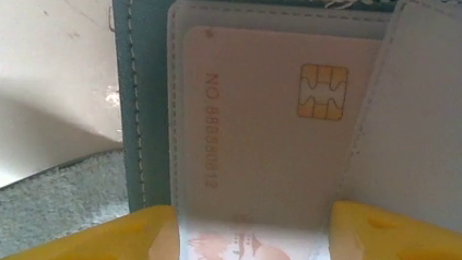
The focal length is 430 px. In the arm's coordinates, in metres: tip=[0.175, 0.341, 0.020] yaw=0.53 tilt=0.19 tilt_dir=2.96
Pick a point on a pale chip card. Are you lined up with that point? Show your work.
Pale chip card: pixel (262, 130)
Going straight down, the gripper lands at: (257, 215)
Error right in the image ≈ 0.001 m
Error up in the image ≈ 0.021 m
Image right, in the arm's axes = (cos(yaw), sin(yaw)) = (cos(0.53), sin(0.53)) = (0.863, 0.506)
Image up, in the arm's axes = (-sin(yaw), cos(yaw)) = (-0.506, 0.863)
Move = error right × image right + error up × image up = 0.001 × (0.863, 0.506) + 0.021 × (-0.506, 0.863) = (-0.010, 0.019) m
New position = tip + move = (0.175, 0.341) + (-0.010, 0.019) = (0.165, 0.360) m
Distance to move = √((-0.010)² + 0.019²) = 0.021 m
Lined up (within 0.02 m)? 0.021 ≥ 0.02, so no
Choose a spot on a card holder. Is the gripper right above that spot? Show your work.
Card holder: pixel (142, 75)
Going straight down, the gripper lands at: (257, 215)
Error right in the image ≈ -0.025 m
Error up in the image ≈ 0.033 m
Image right, in the arm's axes = (cos(yaw), sin(yaw)) = (cos(0.53), sin(0.53)) = (0.863, 0.506)
Image up, in the arm's axes = (-sin(yaw), cos(yaw)) = (-0.506, 0.863)
Move = error right × image right + error up × image up = -0.025 × (0.863, 0.506) + 0.033 × (-0.506, 0.863) = (-0.038, 0.016) m
New position = tip + move = (0.175, 0.341) + (-0.038, 0.016) = (0.137, 0.357) m
Distance to move = √((-0.038)² + 0.016²) = 0.041 m
Lined up (within 0.02 m)? 0.041 ≥ 0.02, so no
